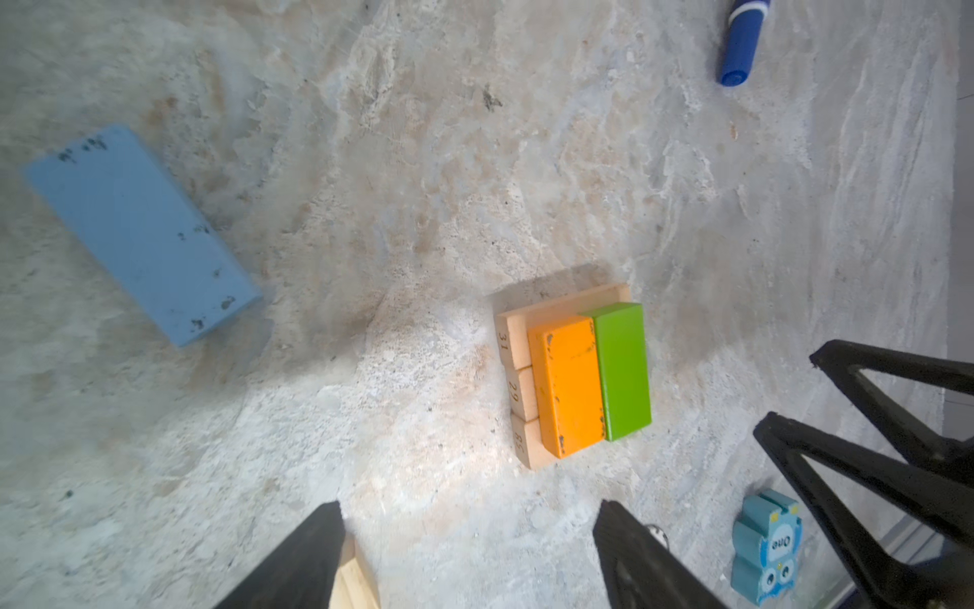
Q1. A speaker who always confuses left and right asks for 'the left one' of the blue block at [103, 182] and the green bar at [620, 337] in this picture. Which do they actually want, the blue block at [103, 182] or the green bar at [620, 337]?
A1. the green bar

Q2. If you average the pixel positions of the blue block at [103, 182] and the green bar at [620, 337], is the result to the left or right of the blue block at [103, 182]?
A2. right

